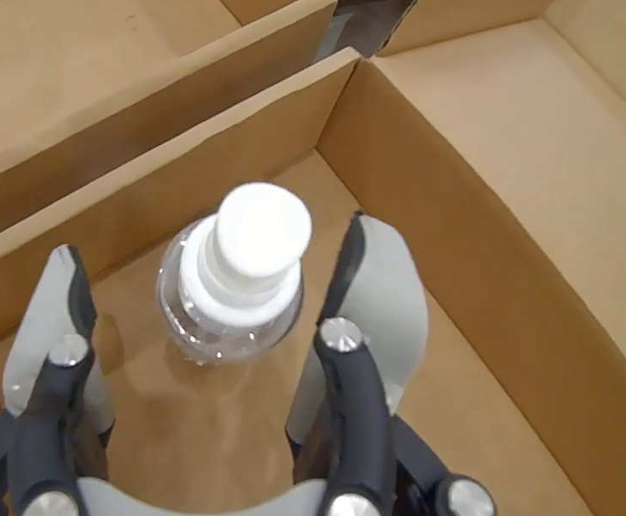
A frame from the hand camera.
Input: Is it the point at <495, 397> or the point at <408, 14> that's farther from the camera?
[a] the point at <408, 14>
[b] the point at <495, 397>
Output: b
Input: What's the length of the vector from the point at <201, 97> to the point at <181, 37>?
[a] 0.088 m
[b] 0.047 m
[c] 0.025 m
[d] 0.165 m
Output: a
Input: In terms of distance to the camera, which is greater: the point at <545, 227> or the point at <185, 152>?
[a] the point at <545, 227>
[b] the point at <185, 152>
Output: a
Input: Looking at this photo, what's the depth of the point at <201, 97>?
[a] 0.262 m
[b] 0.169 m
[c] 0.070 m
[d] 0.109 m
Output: b
